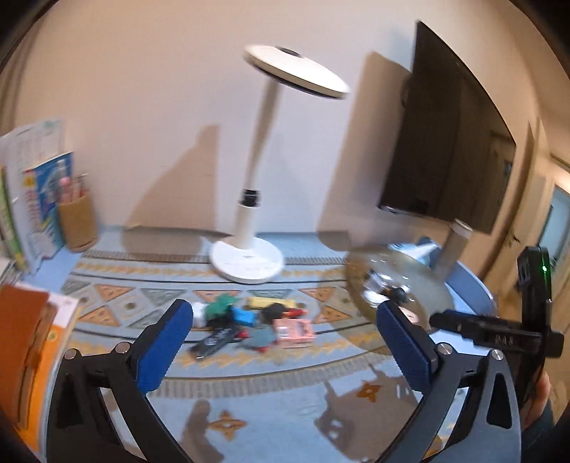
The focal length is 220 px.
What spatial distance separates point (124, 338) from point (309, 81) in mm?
416

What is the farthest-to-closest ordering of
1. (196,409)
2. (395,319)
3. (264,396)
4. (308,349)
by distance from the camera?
(308,349) → (264,396) → (196,409) → (395,319)

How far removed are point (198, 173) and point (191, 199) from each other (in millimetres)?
63

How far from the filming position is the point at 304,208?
558 mm

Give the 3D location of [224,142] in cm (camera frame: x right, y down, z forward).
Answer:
(-12.4, -20.3, 42.4)

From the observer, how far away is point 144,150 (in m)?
0.379

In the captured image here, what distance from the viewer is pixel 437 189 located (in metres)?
0.512

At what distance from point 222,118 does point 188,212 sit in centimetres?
22.9

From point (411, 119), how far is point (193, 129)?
0.489 m

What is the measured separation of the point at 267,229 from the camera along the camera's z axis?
0.562m

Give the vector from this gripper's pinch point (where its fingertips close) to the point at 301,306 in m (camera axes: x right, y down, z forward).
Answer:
(0.035, 0.089, 0.252)

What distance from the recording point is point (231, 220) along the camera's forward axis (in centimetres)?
52.3

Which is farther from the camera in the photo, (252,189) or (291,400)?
(252,189)

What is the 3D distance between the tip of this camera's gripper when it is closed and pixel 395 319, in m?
0.068

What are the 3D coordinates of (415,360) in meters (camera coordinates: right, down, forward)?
(0.052, 0.048, 0.064)

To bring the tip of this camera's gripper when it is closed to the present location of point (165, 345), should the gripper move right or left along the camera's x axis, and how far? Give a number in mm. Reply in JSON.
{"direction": "left", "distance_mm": 50}

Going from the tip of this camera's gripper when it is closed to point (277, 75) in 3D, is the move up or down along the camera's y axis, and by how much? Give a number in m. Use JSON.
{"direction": "up", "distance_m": 0.223}

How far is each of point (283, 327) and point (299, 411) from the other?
0.129 m

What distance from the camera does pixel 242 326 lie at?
0.315m

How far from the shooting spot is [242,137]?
42.9 cm

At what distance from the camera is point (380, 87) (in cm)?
42.6

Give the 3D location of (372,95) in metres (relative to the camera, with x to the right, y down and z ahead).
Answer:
(0.226, -0.360, 0.434)

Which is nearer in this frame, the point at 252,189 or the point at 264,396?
the point at 264,396

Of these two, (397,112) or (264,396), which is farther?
(397,112)

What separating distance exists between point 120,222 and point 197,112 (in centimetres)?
32.2

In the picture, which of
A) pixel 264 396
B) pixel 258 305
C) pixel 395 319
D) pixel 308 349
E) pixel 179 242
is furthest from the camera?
pixel 179 242

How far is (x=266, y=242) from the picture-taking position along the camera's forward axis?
0.519 m
